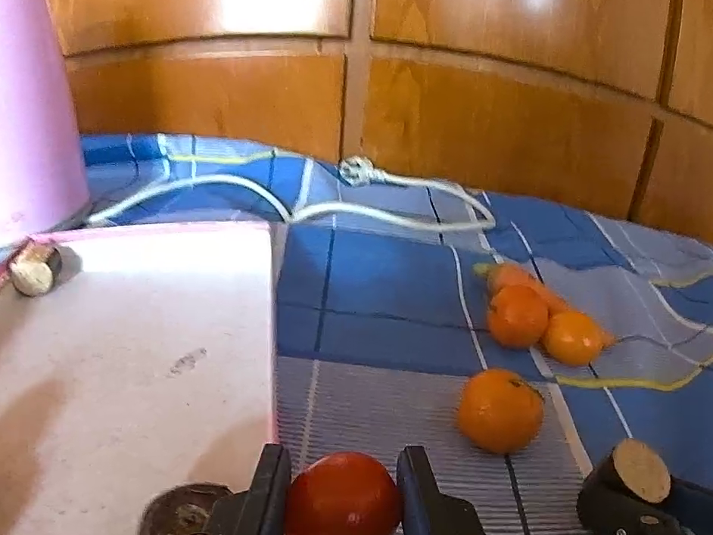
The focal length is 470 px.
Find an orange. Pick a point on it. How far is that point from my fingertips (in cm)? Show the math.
Where the fingertips would meet: pixel (340, 456), depth ≈ 13.1 cm
Orange: pixel (498, 415), depth ≈ 19.1 cm
Ahead = object depth - fingertip depth = 19.1 - 13.1 = 6.0 cm
Right of the fingertips ≈ 6.8 cm
Down from the fingertips ≈ 0.0 cm
Total distance = √(ahead² + right² + down²) = √(6.0² + 6.8² + 0.0²) = 9.1 cm
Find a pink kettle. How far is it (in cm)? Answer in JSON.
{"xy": [2, 117], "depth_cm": 25.7}
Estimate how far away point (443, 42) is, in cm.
41.6
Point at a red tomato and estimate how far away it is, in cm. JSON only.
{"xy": [343, 507], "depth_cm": 10.5}
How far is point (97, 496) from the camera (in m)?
0.157
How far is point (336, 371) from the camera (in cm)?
24.1
